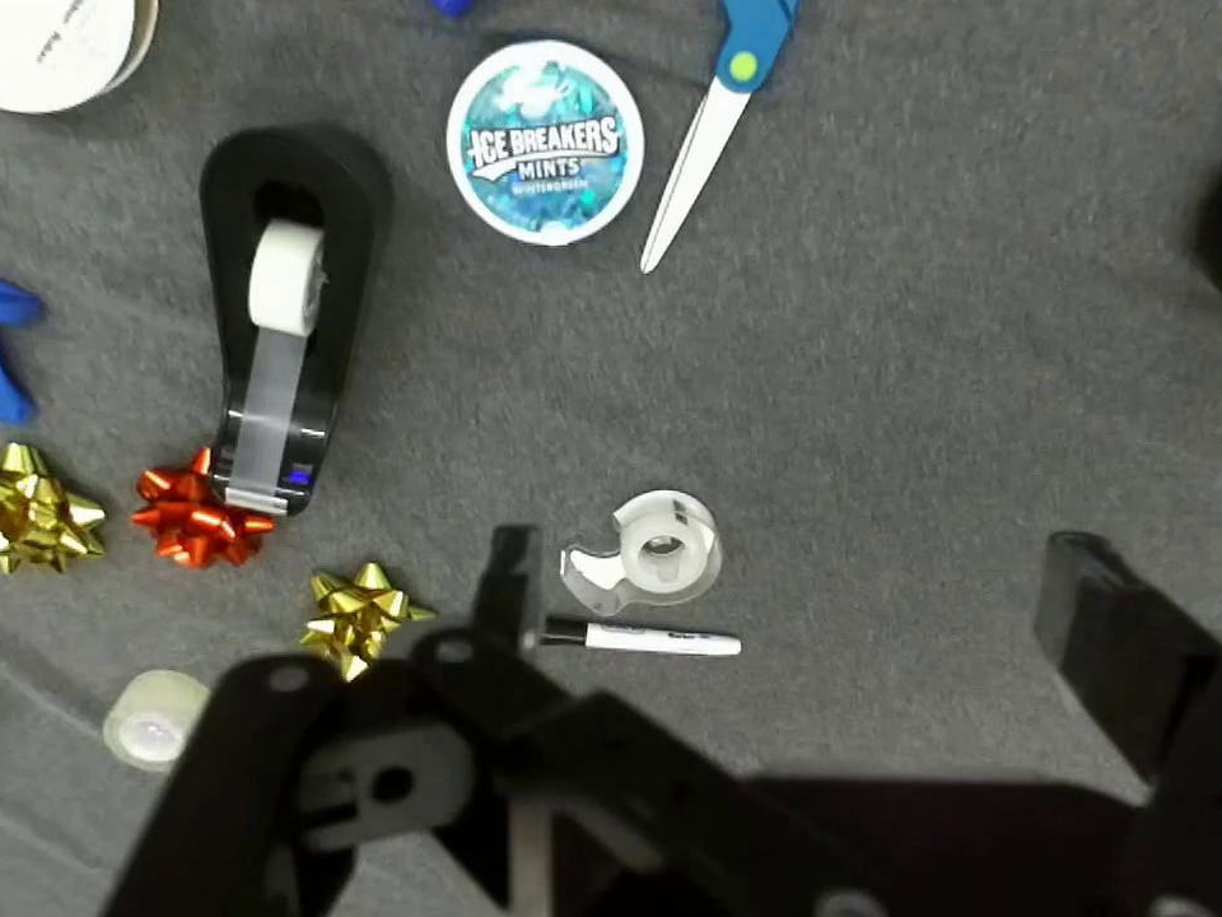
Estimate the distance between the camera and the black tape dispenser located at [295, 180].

33.8 centimeters.

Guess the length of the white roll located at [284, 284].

4.1 centimeters.

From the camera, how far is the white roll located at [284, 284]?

35.1 centimeters.

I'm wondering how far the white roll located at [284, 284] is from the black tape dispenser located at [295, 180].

3.9 centimeters.

